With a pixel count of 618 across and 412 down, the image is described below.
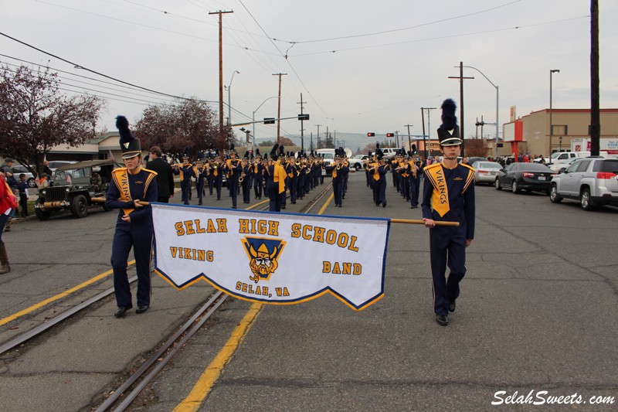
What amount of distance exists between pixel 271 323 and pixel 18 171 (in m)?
39.1

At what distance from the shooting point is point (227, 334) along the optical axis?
4809 mm

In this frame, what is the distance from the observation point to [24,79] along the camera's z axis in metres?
16.6

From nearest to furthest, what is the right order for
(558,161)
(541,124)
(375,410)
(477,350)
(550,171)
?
(375,410) → (477,350) → (550,171) → (558,161) → (541,124)

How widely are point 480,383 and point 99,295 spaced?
4.81 metres

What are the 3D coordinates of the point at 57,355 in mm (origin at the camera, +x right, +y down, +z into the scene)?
(-2277, 1357, 4367)

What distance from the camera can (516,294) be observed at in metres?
6.14

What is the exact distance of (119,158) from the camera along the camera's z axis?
199ft

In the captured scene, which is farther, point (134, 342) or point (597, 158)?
point (597, 158)

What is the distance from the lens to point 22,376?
3.97m

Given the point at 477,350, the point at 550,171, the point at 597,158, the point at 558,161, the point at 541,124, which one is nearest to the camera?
the point at 477,350

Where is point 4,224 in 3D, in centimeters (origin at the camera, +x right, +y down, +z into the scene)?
(-508, 31, 804)

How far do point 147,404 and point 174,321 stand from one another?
1796 millimetres

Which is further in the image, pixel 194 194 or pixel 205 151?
pixel 205 151

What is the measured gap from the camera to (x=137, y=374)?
3881mm

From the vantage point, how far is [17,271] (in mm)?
7934

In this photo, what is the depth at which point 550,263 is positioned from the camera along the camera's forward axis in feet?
26.2

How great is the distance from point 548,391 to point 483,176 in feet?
86.0

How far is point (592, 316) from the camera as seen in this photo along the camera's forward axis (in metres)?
5.26

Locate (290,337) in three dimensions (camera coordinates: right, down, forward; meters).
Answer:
(-0.18, 1.28, 4.70)

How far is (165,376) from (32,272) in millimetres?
5180

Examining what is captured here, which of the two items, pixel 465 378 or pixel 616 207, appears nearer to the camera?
pixel 465 378

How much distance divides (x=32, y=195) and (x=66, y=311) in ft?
87.7
